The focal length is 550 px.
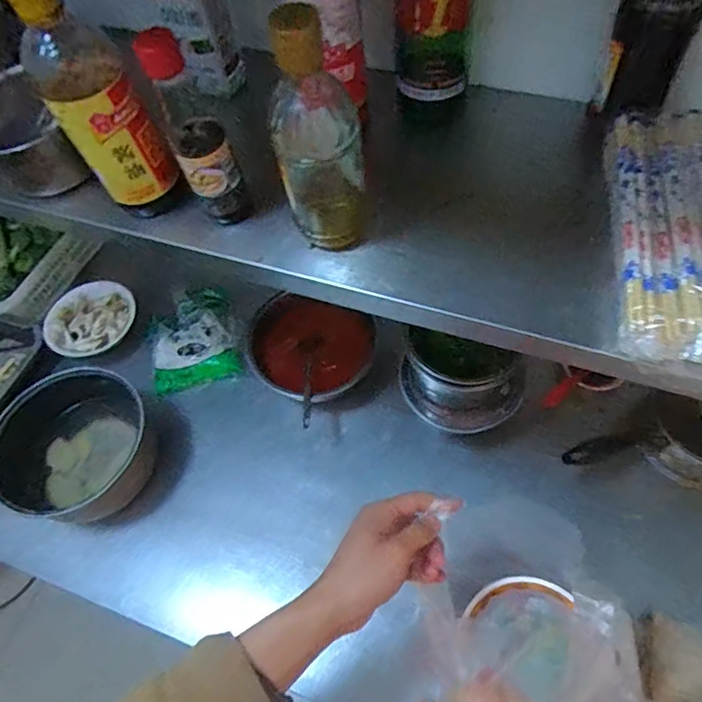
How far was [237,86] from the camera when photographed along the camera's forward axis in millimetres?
601

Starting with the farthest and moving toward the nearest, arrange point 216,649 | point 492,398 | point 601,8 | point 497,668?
1. point 492,398
2. point 497,668
3. point 601,8
4. point 216,649

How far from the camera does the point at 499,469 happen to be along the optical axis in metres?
0.78

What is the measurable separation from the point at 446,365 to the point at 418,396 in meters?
0.06

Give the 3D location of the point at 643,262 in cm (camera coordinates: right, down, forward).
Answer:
(21.8, -6.6, 39.7)

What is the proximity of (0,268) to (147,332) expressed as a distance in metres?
0.31

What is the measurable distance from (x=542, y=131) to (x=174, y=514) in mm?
686

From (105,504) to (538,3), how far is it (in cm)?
80.1

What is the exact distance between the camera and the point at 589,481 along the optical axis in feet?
2.49

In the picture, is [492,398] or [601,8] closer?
[601,8]

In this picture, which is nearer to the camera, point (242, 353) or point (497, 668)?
point (497, 668)

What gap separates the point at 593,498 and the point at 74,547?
725mm

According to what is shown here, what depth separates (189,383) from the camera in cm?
86.3

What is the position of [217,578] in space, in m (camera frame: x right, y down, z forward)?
(-0.179, 0.308, 0.751)

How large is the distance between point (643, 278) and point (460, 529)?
46.1 cm

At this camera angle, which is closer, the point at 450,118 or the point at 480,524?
the point at 450,118

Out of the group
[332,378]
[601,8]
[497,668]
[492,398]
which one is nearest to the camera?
[601,8]

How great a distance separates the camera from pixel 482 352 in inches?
28.68

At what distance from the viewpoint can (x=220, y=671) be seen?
0.41 m

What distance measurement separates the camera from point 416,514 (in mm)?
492

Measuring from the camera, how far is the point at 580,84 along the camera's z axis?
1.845ft

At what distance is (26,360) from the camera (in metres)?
0.87

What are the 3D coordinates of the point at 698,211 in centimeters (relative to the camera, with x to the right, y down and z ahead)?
(26.8, -10.8, 40.8)
